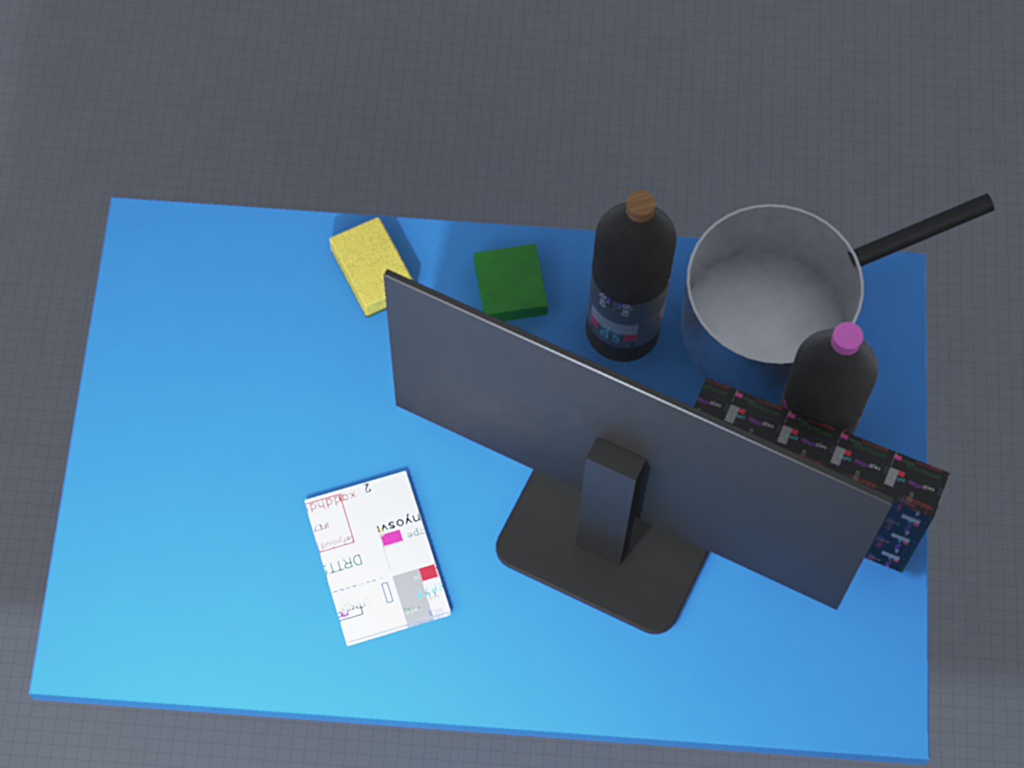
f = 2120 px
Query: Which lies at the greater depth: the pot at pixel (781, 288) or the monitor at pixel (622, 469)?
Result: The more distant is the pot.
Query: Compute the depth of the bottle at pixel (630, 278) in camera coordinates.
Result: 2.27 metres or so.
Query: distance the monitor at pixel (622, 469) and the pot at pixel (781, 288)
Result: It's about 0.48 metres.
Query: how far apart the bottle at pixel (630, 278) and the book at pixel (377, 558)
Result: 0.42 metres
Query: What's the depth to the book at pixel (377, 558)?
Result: Roughly 2.36 metres.
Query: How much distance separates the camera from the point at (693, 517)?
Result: I'd say 2.21 metres.
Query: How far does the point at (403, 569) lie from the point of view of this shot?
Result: 2.35 metres, roughly.
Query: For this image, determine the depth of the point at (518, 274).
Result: Estimated at 2.49 metres.
